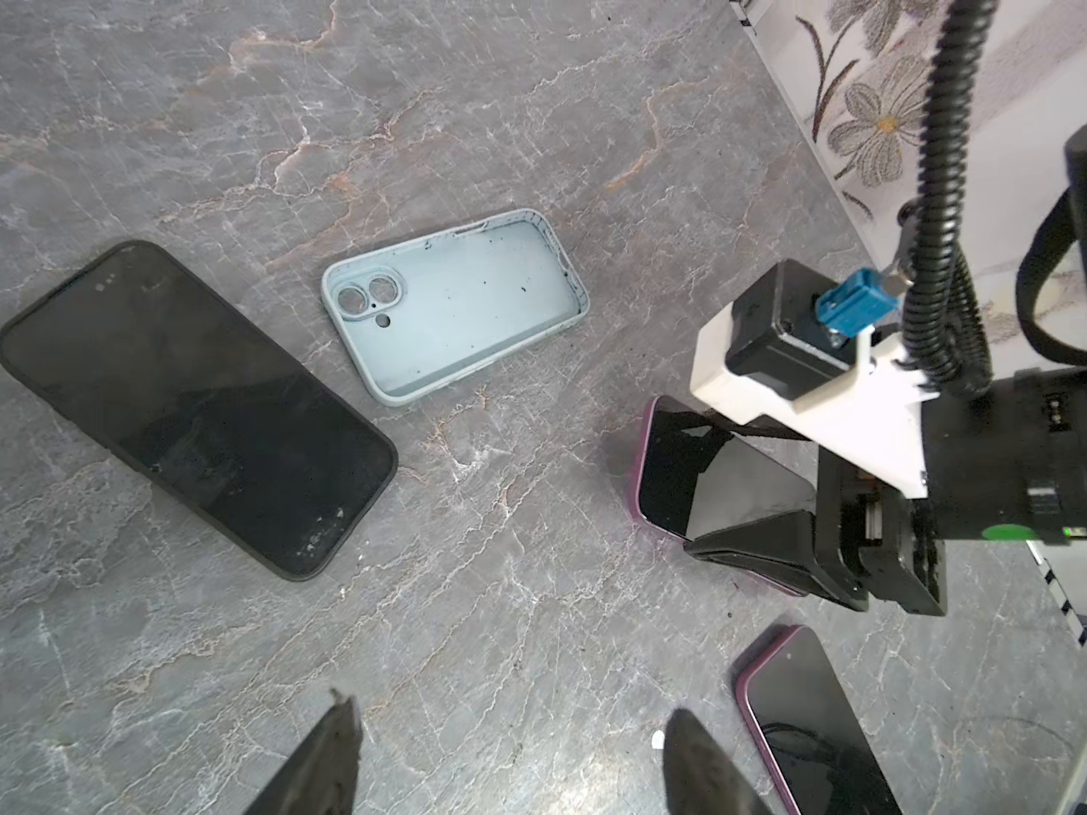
> A guess about which side of the black cased phone located at column 197, row 412 the purple-edged phone located at column 709, row 481 is on turned out correct. Which side was guessed, left or right?
Right.
> Is the black cased phone located at column 197, row 412 more or less of a hazard to an arm working on the right side of the view than to one on the left?
Less.
